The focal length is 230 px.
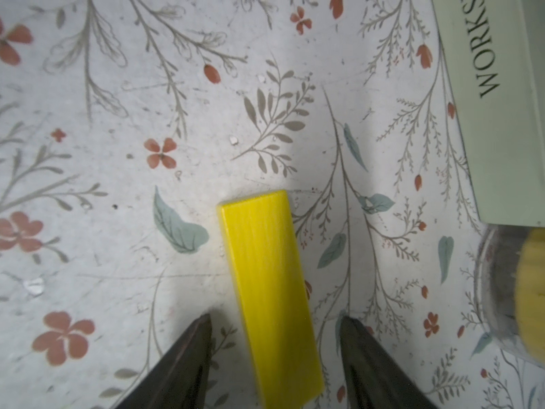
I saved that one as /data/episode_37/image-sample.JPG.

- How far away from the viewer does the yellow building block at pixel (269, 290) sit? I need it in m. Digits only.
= 0.09
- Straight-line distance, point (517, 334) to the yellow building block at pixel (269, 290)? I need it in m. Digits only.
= 0.19
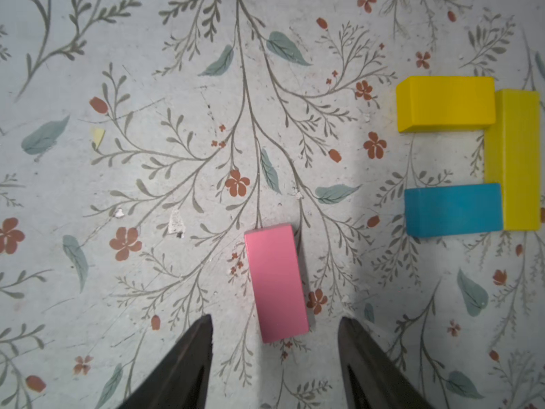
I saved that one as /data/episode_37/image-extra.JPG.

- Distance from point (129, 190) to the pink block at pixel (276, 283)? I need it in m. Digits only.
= 0.10
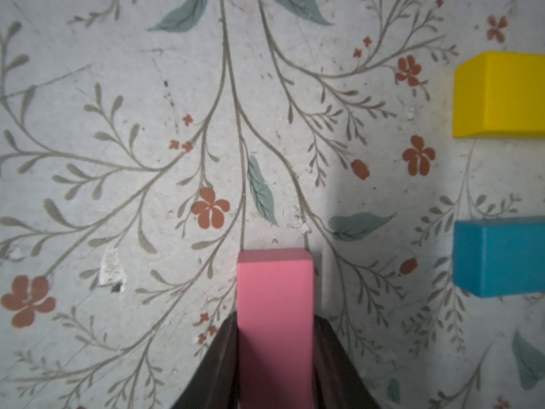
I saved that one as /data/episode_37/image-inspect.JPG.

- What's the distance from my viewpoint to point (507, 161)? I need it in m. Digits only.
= 0.11
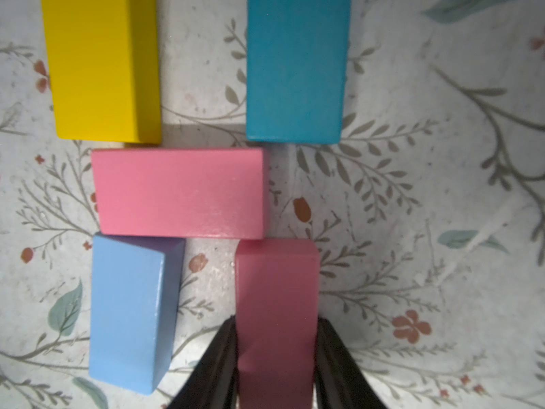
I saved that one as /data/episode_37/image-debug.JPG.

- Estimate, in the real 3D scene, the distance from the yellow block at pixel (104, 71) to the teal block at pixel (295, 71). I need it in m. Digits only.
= 0.06
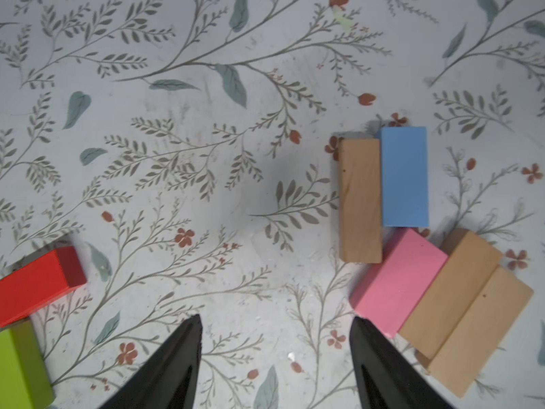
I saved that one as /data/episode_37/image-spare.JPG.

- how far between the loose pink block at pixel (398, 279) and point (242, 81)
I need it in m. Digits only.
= 0.17
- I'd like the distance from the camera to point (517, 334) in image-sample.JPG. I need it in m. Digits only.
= 0.16
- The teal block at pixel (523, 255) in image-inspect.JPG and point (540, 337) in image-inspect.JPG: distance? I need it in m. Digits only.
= 0.06
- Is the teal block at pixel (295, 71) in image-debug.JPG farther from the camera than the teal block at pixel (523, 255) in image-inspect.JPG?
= Nope.
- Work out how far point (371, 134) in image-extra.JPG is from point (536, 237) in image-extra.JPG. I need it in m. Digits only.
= 0.15
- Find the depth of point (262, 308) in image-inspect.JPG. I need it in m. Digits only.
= 0.08
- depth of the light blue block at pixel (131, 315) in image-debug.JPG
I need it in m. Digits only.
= 0.09
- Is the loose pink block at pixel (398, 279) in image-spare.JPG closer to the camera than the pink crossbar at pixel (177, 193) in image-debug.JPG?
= Nope.
